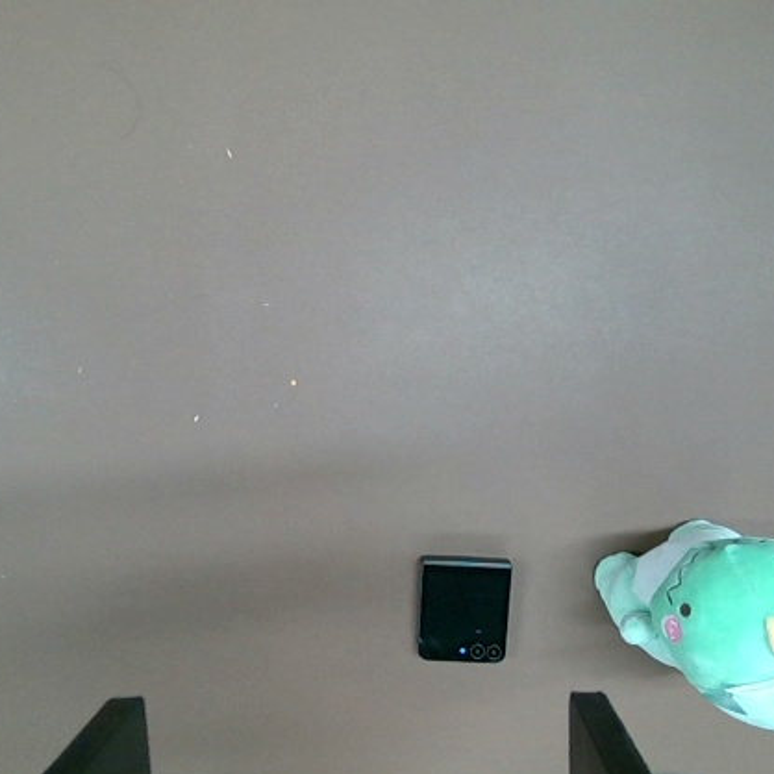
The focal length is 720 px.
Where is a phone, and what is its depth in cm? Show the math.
Location: (461, 591)
Edges: (462, 661), (466, 558)
Size in the image = sqrt((466 - 462)^2 + (661 - 558)^2) = 103 px
Physical size ≈ 8.6 cm
Distance = focal length * physical size / size in the image = 720 * 8.6 / 103 = 60.1 cm
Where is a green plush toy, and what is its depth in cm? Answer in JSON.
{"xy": [721, 602], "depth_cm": 40.9}
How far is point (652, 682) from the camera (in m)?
0.586
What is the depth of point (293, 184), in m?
0.539
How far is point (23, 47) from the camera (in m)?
0.527
